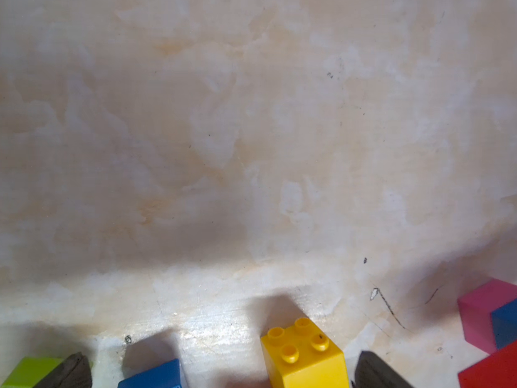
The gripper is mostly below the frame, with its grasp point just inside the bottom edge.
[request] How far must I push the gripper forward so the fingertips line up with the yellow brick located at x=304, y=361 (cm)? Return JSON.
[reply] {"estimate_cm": 2.6}
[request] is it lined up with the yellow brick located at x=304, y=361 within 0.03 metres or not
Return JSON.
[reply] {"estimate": false}
